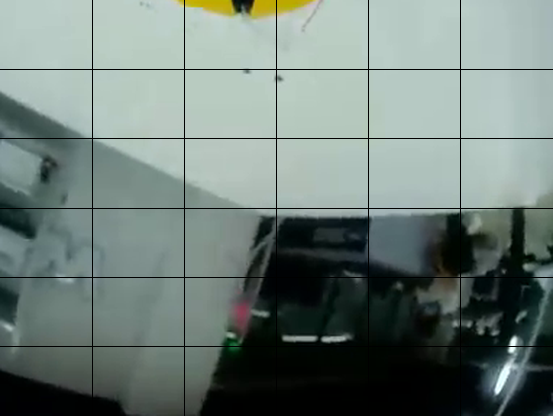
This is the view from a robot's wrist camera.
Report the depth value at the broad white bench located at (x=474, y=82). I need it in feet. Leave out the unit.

0.7

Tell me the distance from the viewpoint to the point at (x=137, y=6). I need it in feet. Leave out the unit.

0.7

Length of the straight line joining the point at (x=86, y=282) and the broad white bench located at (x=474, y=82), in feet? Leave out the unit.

8.7

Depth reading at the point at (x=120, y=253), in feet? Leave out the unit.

7.5

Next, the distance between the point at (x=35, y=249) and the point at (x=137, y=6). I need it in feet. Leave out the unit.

5.7

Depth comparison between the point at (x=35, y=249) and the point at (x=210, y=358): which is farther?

point at (x=210, y=358)

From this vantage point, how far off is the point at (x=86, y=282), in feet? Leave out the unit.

6.9

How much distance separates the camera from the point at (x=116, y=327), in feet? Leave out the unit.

7.4

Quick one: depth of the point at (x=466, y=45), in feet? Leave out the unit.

0.6

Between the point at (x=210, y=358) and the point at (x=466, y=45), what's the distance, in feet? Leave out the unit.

9.6

